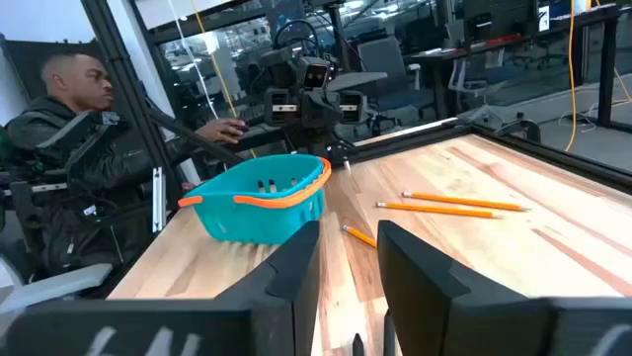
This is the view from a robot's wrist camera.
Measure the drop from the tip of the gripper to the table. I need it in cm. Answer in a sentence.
The fingertips are 19.8 centimetres off the table.
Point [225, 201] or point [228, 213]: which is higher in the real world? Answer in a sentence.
The one that's higher is point [225, 201].
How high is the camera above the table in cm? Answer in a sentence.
The camera is 25.5 centimetres above the table.
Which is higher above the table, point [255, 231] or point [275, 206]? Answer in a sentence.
The one that's higher is point [275, 206].
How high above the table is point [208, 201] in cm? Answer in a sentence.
Point [208, 201] is 9.5 centimetres above the table.
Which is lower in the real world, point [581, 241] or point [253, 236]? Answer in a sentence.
Of point [581, 241] and point [253, 236], point [581, 241] is lower.
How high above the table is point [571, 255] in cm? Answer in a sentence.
Measured up from the table, point [571, 255] is at 0.0 centimetres.
